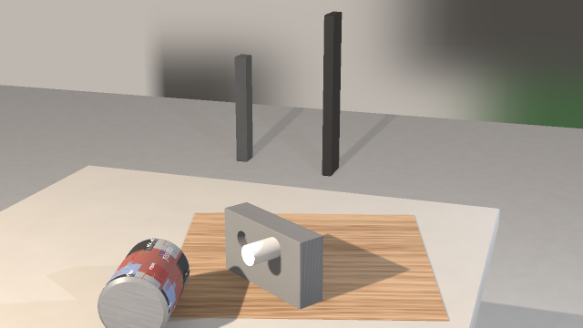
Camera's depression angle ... 17 deg
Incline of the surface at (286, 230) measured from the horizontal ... 1 deg
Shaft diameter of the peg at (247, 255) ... 24 millimeters
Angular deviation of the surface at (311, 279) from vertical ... 0 deg
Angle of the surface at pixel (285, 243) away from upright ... 0 deg
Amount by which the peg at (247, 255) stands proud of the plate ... 37 millimeters
